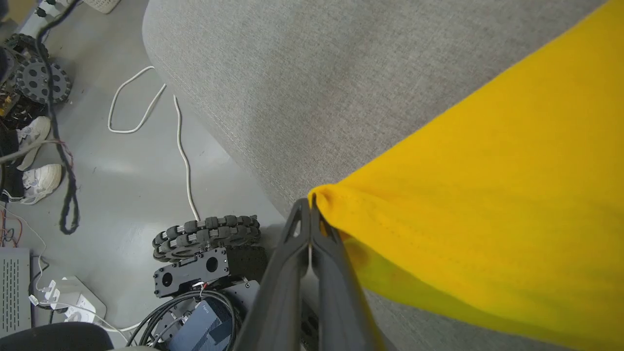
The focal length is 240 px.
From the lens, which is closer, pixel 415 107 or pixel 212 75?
pixel 415 107

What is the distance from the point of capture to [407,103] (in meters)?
0.139

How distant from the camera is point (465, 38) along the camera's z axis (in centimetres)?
13.0

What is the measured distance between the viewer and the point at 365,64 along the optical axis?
0.152m

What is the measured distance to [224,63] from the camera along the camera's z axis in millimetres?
219

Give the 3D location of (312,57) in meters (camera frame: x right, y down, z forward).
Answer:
(0.002, -0.083, 0.171)

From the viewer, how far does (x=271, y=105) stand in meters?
0.188

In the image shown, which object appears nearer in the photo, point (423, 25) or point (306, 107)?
point (423, 25)

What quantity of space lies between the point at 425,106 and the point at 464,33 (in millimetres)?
45

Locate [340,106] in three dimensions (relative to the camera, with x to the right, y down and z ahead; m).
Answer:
(0.020, -0.045, 0.158)

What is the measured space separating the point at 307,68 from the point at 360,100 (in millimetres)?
48

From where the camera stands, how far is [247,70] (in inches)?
7.99

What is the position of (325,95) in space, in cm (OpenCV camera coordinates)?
(1.1, -5.4, 16.4)

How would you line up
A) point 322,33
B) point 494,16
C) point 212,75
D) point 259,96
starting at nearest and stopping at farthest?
point 494,16 → point 322,33 → point 259,96 → point 212,75

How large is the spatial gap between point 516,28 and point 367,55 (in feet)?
0.258

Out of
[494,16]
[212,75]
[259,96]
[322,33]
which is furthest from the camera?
[212,75]

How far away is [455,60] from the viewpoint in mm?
129

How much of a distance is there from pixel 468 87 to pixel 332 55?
86 millimetres

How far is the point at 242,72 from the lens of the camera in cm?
20.6

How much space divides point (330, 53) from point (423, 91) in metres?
0.068

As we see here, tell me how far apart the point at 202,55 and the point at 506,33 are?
24.5 centimetres

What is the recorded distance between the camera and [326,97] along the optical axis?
0.164 metres

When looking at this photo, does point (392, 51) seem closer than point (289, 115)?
Yes
